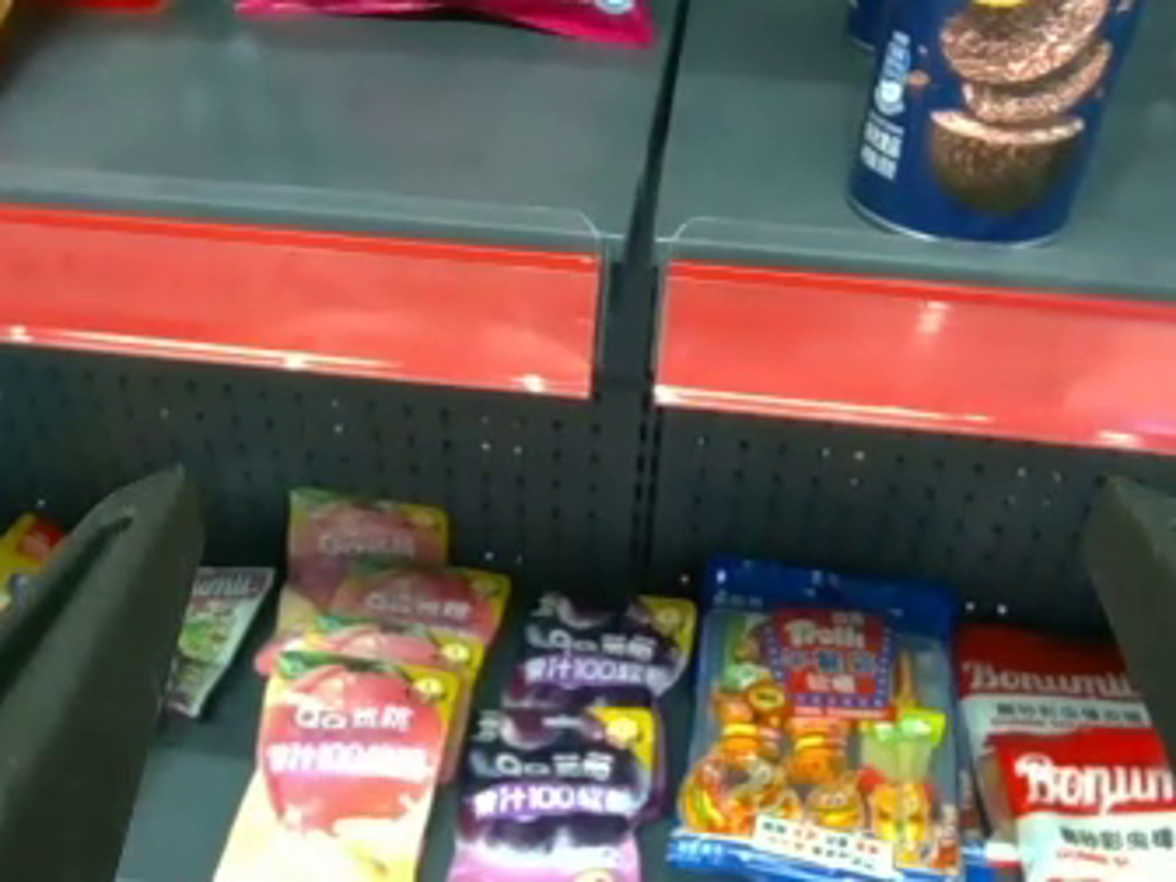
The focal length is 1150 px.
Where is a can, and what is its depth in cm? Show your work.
Position in the image: (1013, 1)
Endpoints: (881, 46), (1108, 88)
Apparent size = √((1108 - 881)² + (88 - 46)²) = 231 px
Physical size ≈ 6.0 cm
Depth = focal length × physical size / apparent size = 1150 × 6.0 / 231 = 29.9 cm
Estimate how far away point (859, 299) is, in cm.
31.5
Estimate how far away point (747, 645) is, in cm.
70.2
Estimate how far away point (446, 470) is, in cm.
75.9
